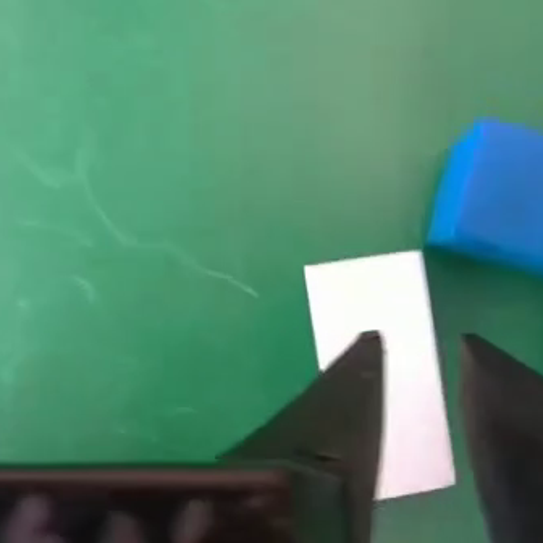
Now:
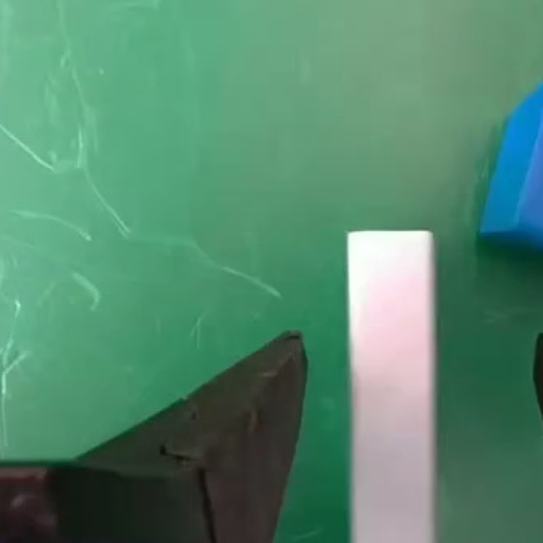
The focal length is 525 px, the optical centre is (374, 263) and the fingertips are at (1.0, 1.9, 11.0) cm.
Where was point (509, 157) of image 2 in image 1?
[450, 181]
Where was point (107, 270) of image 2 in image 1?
[103, 272]
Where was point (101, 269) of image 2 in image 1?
[96, 270]
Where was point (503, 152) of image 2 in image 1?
[445, 177]
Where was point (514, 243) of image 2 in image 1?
[455, 252]
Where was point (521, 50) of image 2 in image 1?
[461, 91]
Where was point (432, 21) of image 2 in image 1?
[386, 66]
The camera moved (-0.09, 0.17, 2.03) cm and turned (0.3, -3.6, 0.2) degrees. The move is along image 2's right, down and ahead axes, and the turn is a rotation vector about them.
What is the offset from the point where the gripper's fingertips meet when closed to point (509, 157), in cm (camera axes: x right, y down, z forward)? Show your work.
In image 1: (450, 181)
Lens distortion: small
Corrected for the turn = (450, 181) rotated by (-0.3, 3.6, -0.2) degrees = (484, 183)
Parallax in y = 183 − 157 = 26 px
Pixels from centre = 183 − 263 = -80 px
Depth = (focal length × move down − pixels from centre × move ahead) / parallax = (525 × 0.17 − (-80) × 2.03) / 26 = (89.25 − (-162.4)) / 26 = 251.65 / 26 = 9.7 cm
Right of the camera = (x − centre x) × depth / focal length = (509 − 374) × 9.7 / 525 = 2.5 cm
Down from the camera = (y − centre y) × depth / focal length = (157 − 263) × 9.7 / 525 = -2.0 cm
From the fingertips = (right, down, depth) − fingertips = (2.5, -2.0, 9.7) − (1.0, 1.9, 11.0) = (1.5, -3.9, -1.3) cm
If I closed now, would that point be between the fingertips? no
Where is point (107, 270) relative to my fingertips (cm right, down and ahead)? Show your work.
In image 1: (103, 272)
Lens distortion: small
Corrected for the turn = (103, 272) rotated by (-0.3, 3.6, -0.2) degrees = (144, 275)
Parallax in x = 144 − 107 = 37 px
Pixels from centre = 144 − 374 = -230 px
Depth = (focal length × move right − pixels from centre × move ahead) / parallax = (525 × (-0.09) − (-230) × 2.03) / 37 = (-47.25 − (-466.9)) / 37 = 419.65 / 37 = 11.3 cm
Right of the camera = (x − centre x) × depth / focal length = (107 − 374) × 11.3 / 525 = -5.7 cm
Down from the camera = (y − centre y) × depth / focal length = (270 − 263) × 11.3 / 525 = 0.2 cm
From the fingertips = (right, down, depth) − fingertips = (-5.7, 0.2, 11.3) − (1.0, 1.9, 11.0) = (-6.7, -1.7, 0.3) cm
If I closed now, would that point be between the fingertips? no
